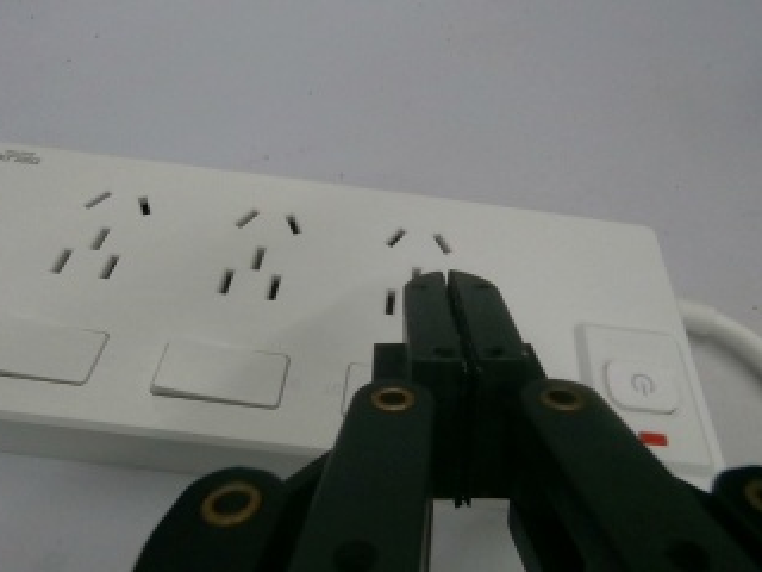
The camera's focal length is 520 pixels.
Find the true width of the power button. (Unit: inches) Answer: 0.7
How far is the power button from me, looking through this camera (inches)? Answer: 5.1
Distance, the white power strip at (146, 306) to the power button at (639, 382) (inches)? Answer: 4.9
